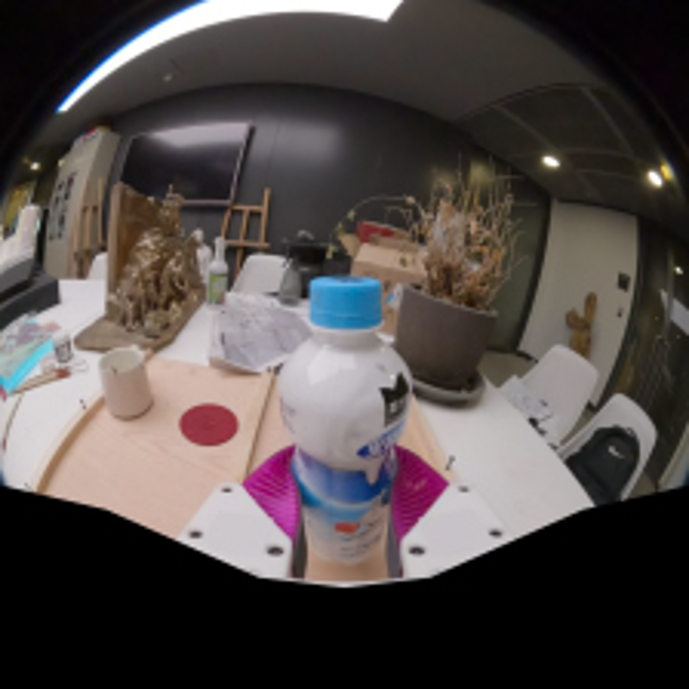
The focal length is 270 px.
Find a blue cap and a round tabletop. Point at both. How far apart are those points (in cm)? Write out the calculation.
Blue cap: pixel (346, 302), depth ≈ 8.9 cm
Round tabletop: pixel (210, 426), depth ≈ 33.1 cm
Offset in the image plane ≈ 23.1 cm
Depth offset = 33.1 − 8.9 = 24.2 cm
Straight-line distance = √(offset in the image plane² + depth offset²) = √(23.1² + 24.2²) = 33.5 cm
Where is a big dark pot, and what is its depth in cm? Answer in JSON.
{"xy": [444, 339], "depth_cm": 49.6}
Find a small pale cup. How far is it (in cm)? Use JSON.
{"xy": [127, 382], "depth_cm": 27.0}
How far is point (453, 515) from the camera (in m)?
0.075
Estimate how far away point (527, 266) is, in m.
3.151
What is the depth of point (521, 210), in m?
2.808
